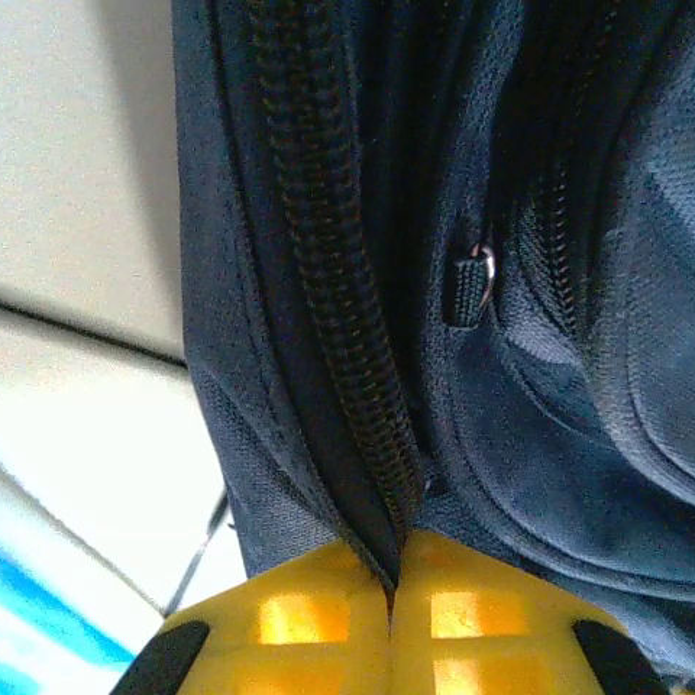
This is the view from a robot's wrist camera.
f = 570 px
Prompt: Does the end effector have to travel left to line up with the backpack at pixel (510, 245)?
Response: no

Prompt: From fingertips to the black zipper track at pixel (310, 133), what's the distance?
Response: 6.6 cm

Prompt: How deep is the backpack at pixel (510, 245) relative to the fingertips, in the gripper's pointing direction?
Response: 2.6 cm

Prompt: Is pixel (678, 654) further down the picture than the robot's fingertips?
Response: yes

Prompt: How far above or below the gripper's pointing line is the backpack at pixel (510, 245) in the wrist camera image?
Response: up by 4.5 cm

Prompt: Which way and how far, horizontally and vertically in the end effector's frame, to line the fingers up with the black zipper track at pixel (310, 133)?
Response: left by 0.9 cm; up by 6.5 cm

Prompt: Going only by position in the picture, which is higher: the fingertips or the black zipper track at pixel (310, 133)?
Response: the black zipper track at pixel (310, 133)

